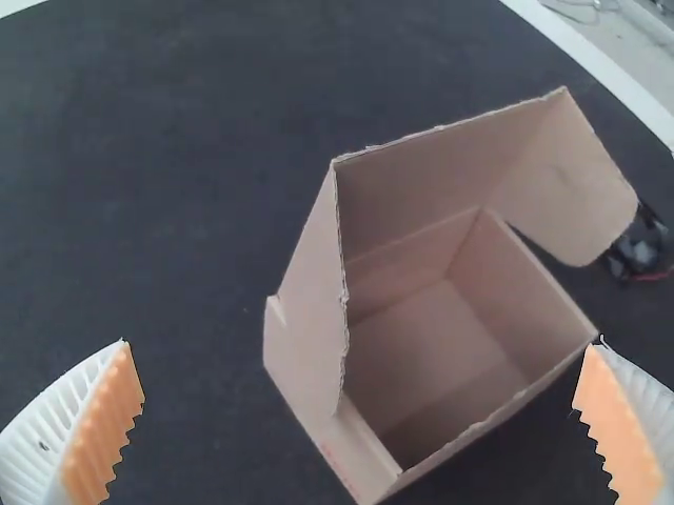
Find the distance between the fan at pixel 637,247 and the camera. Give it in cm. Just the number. 52.4
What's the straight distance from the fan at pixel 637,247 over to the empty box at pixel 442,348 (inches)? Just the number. 9.7
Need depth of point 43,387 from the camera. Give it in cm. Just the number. 34.4
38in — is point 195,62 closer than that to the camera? Yes
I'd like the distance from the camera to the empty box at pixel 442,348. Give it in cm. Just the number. 43.3
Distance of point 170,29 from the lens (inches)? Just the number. 24.8
